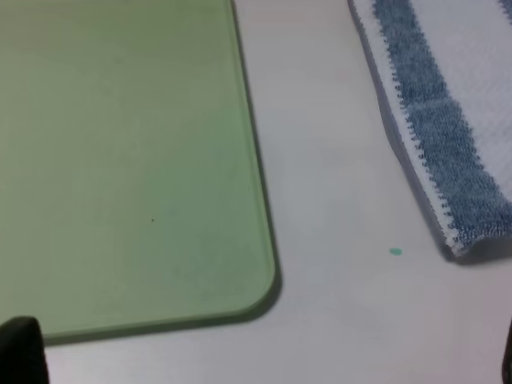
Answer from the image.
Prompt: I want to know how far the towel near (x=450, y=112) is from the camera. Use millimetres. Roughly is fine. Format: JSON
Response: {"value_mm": 439}

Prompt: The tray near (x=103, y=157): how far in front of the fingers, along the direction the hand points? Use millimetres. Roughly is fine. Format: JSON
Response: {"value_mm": 326}

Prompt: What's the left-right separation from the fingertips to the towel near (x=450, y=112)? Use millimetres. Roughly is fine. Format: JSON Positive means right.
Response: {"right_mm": 153}

